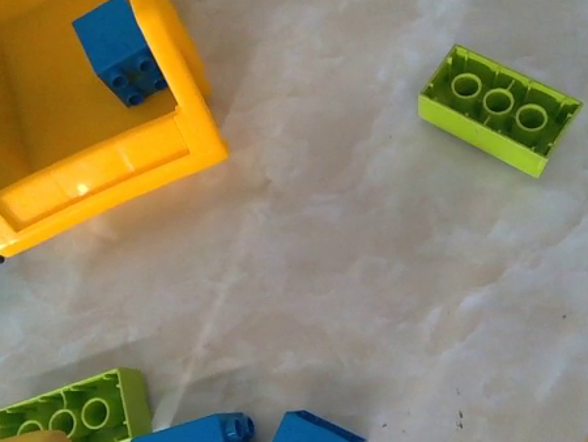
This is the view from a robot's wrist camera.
**Which sits in front relative to the camera, the point at <553, 242> or the point at <251, 158>?**
point at <553, 242>

**What's the as-the-crow-flies distance from the blue-holding yellow bin at <103, 183> to the point at <380, 98>? Measure in centimeters. Just the number.**
14.1

**Roughly how far is the point at <218, 306> from the point at <323, 105> in the actual scene? Measure in centimeters. Just the number.**
11.6

**Tell me if the blue-holding yellow bin at <103, 183> is beyond 40 centimetres from the camera.**
No.

**Which is at a greater distance from the camera, the point at <433, 302> or the point at <323, 105>?**
point at <323, 105>

**What is the true 3D distance from the point at <319, 196> to the point at <433, 302>? Measure in centimeters. Just the number.**
7.5

